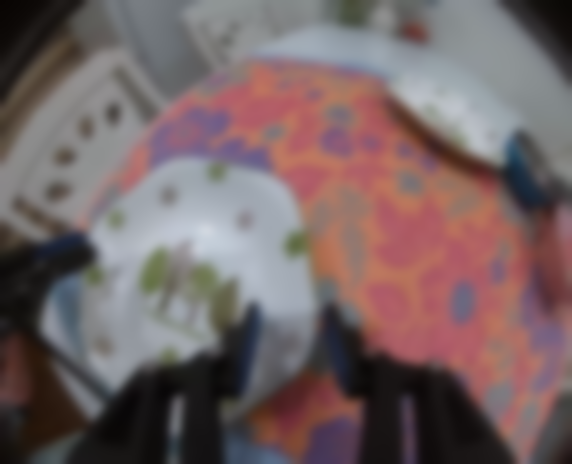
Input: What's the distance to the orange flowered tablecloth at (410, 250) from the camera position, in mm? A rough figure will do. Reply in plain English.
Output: The range from the camera to the orange flowered tablecloth at (410, 250) is 159 mm.
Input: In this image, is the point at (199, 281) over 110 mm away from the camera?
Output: yep
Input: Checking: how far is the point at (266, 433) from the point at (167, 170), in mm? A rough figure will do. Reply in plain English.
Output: The point at (167, 170) lies at a distance from the point at (266, 433) of about 222 mm.
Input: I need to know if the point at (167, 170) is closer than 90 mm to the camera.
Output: nope
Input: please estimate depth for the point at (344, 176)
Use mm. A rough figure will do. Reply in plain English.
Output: From where the picture was taken, the point at (344, 176) is about 184 mm away.
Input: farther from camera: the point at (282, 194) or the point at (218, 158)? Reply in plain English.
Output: When the point at (282, 194) and the point at (218, 158) are compared by camera distance, the farther is the point at (218, 158).
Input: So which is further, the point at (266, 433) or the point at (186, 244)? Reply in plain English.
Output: Of the point at (266, 433) and the point at (186, 244), the more remote from the camera is the point at (186, 244).
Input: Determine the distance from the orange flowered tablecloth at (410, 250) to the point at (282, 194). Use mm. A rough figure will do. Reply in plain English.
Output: Going straight from the orange flowered tablecloth at (410, 250) to the point at (282, 194) covers 111 mm.
